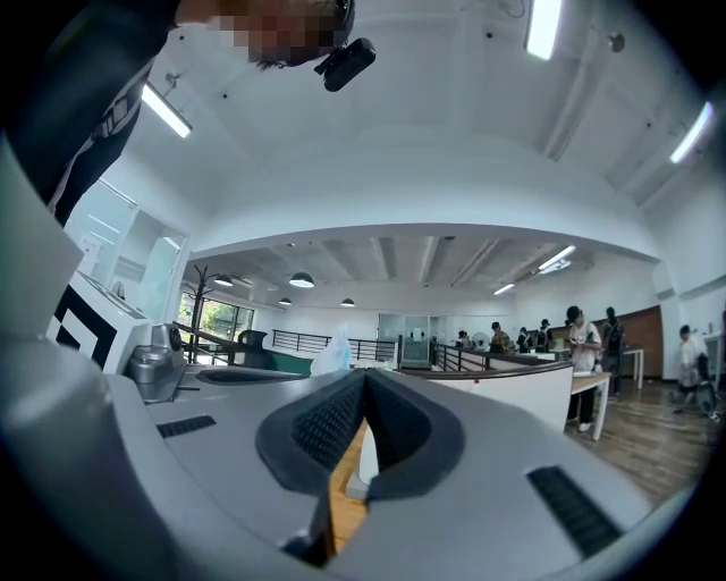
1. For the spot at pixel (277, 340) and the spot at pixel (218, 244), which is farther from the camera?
spot at pixel (277, 340)
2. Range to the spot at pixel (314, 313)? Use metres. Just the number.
6.47
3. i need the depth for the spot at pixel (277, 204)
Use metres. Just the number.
1.80
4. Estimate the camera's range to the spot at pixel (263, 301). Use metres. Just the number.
5.45
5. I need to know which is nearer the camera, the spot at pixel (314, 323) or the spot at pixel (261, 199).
spot at pixel (261, 199)
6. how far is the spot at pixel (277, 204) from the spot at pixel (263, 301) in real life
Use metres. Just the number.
4.65
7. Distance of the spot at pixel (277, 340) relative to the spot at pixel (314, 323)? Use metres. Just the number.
1.82
